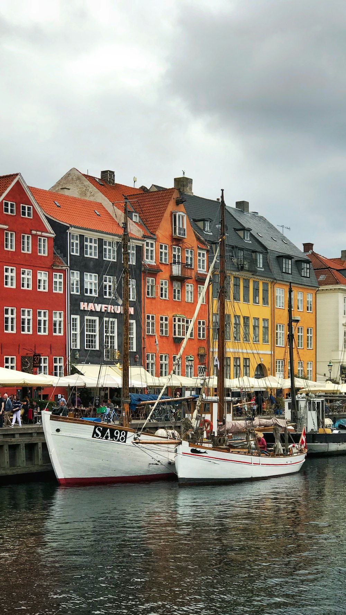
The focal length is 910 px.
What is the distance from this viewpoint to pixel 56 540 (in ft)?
95.9

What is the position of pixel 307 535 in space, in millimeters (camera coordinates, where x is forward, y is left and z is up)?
(30781, -4543, -7732)

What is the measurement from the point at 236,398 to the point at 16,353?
1614 cm

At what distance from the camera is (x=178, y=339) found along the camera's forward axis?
78.6 meters

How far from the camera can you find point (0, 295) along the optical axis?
6100cm

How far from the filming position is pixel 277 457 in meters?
50.0

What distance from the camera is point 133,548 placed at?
28.2 m

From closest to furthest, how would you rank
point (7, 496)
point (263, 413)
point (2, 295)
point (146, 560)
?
point (146, 560) → point (7, 496) → point (2, 295) → point (263, 413)

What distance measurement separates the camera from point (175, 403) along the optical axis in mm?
66188

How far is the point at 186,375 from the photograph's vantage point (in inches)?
3086

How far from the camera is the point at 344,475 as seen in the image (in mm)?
50156

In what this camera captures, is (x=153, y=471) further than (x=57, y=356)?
No

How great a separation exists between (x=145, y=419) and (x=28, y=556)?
31271 millimetres

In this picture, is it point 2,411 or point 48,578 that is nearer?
point 48,578

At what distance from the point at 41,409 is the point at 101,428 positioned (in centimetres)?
1096

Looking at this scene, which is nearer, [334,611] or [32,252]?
[334,611]

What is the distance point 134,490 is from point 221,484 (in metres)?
5.48

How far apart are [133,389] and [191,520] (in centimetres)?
3408

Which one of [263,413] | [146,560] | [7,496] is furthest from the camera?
[263,413]

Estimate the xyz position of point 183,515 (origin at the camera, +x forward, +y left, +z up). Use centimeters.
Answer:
(3478, -39, -797)

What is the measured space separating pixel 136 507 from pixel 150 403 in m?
16.8

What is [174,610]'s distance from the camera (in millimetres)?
21391

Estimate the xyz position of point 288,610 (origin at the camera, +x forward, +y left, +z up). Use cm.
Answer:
(2155, -273, -719)
